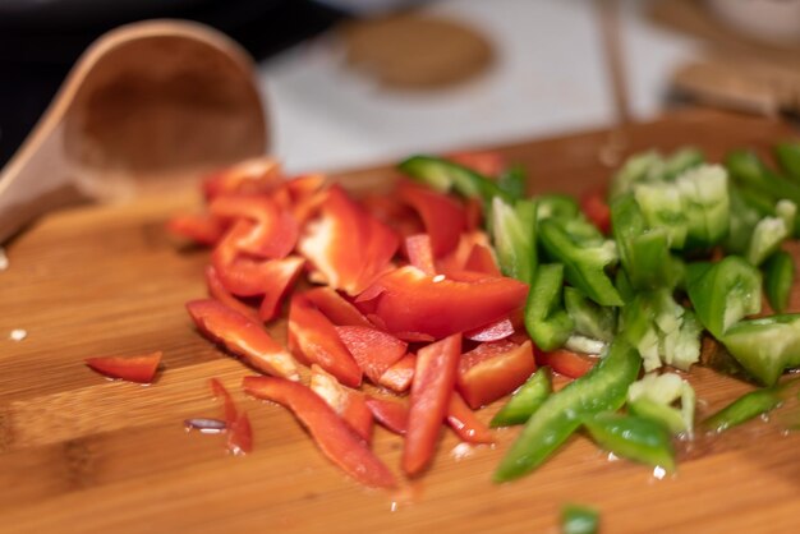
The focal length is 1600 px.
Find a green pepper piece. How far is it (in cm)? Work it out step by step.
Position in the image: (571, 410)
Edges: (493, 479), (635, 351)
Apparent size = √((635 − 493)² + (479 − 351)²) = 191 px
Actual size ≈ 5.0 cm
Depth = focal length × actual size ÷ apparent size = 1600 × 5.0 ÷ 191 = 41.9 cm
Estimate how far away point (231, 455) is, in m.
0.416
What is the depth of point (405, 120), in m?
0.629
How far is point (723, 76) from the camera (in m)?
0.575
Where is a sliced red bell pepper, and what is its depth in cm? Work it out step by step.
Position in the image: (445, 302)
Edges: (377, 303), (524, 299)
Apparent size = √((524 − 377)² + (303 − 299)²) = 147 px
Actual size ≈ 4.0 cm
Depth = focal length × actual size ÷ apparent size = 1600 × 4.0 ÷ 147 = 43.5 cm
